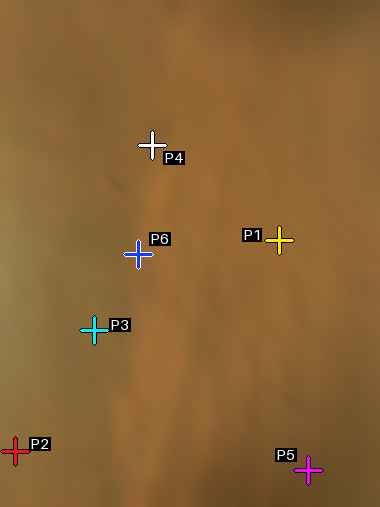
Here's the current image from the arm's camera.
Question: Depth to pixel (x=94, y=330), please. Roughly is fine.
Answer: approx. 31 centimetres

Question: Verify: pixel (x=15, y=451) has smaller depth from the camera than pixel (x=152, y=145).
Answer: yes

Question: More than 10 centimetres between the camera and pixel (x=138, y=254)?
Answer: yes

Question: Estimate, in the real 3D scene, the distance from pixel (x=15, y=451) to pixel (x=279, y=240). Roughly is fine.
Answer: approx. 19 centimetres

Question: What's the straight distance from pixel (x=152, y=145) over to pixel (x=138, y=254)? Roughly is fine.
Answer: approx. 6 centimetres

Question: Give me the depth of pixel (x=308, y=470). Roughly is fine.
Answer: approx. 32 centimetres

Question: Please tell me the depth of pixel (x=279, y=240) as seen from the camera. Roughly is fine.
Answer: approx. 35 centimetres

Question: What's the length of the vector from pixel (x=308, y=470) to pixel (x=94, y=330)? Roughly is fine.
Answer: approx. 14 centimetres

